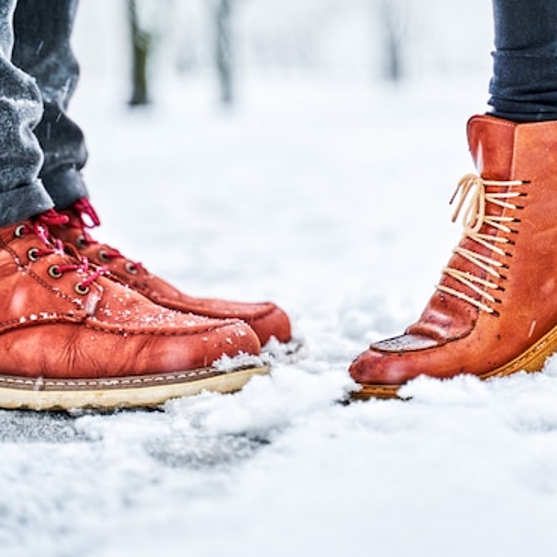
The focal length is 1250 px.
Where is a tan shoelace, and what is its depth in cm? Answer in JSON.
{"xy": [473, 228], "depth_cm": 95.8}
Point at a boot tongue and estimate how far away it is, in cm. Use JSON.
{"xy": [450, 307], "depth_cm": 94.8}
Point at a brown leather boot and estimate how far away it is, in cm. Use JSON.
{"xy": [529, 258], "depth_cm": 94.6}
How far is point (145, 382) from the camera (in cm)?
93.4
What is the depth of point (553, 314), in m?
0.95
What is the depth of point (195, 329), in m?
0.96
